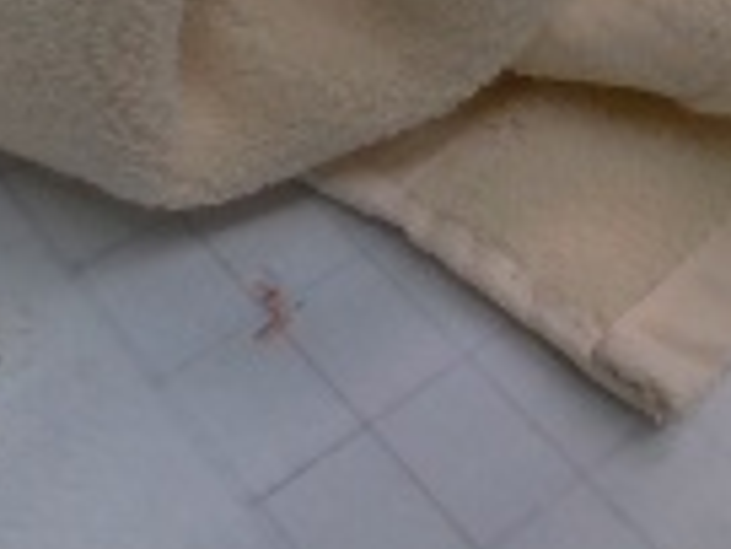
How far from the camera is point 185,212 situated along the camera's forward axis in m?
0.188

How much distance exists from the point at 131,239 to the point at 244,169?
0.97 inches

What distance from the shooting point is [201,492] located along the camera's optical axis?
16.1 centimetres

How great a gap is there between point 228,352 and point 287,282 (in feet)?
0.052

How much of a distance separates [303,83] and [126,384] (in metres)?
0.052

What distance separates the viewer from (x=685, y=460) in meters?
0.173

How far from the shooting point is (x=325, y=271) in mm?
185

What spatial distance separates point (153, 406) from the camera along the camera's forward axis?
168 millimetres

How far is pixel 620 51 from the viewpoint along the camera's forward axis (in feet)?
0.611

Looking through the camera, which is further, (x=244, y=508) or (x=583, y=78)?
(x=583, y=78)

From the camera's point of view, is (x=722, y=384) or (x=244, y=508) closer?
(x=244, y=508)

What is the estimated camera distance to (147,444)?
164 mm

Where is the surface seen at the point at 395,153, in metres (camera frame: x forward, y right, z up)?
(0.194, 0.004, 0.020)

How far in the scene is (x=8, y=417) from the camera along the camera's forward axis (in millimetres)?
163

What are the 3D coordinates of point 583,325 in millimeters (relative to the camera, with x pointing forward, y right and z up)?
(182, 32, -8)

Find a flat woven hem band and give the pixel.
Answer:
(653,304)

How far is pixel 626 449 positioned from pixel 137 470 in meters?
0.069
